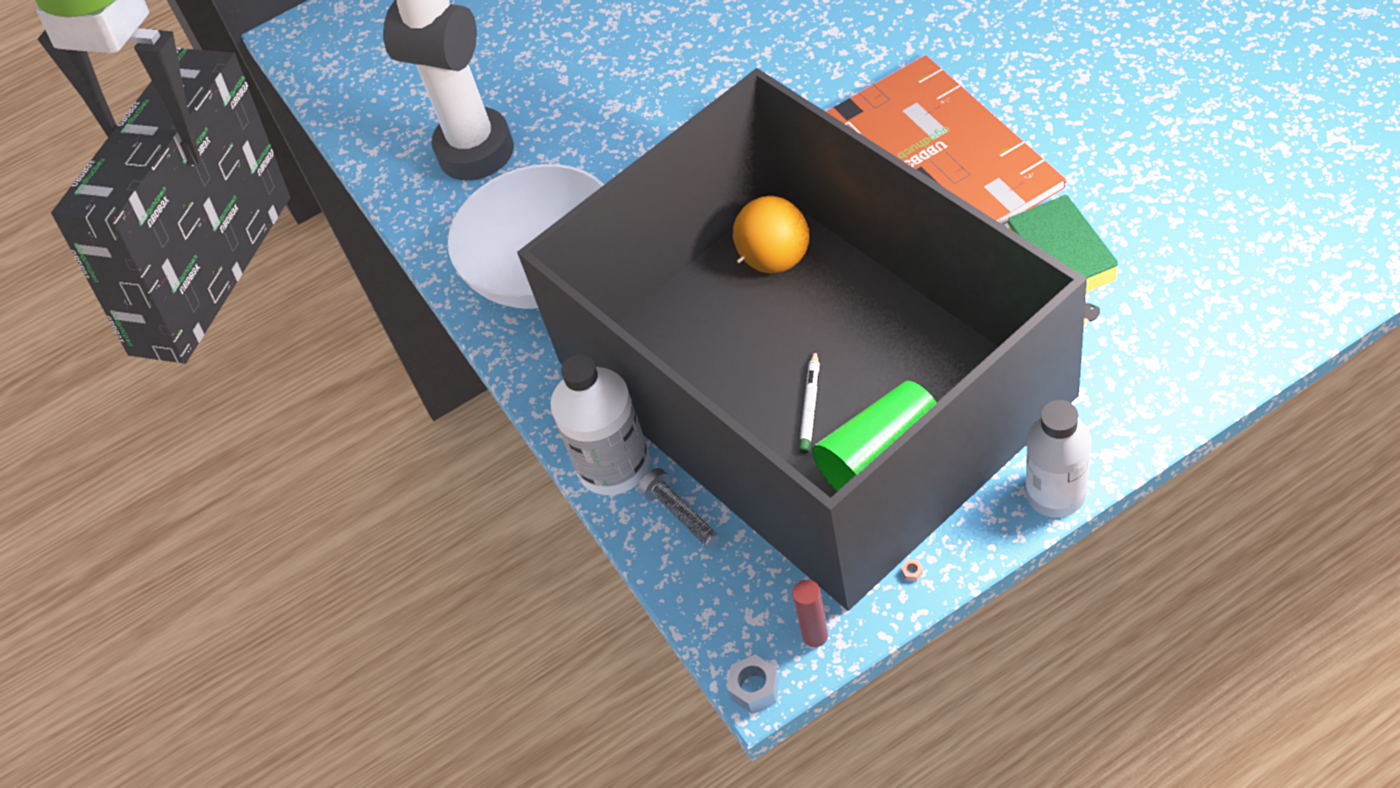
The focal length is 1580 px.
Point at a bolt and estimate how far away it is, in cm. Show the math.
Location: (676, 505)
Endpoints: (645, 474), (714, 544)
Apparent size = √((714 - 645)² + (544 - 474)²) = 98 px
Physical size ≈ 9.2 cm
Distance = focal length × physical size / apparent size = 1580 × 9.2 / 98 = 148.3 cm
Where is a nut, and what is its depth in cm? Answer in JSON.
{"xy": [912, 565], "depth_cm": 136.1}
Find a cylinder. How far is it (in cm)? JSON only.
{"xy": [810, 613], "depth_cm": 128.4}
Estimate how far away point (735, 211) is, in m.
1.603
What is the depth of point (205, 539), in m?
2.534
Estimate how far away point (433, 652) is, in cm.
235.0
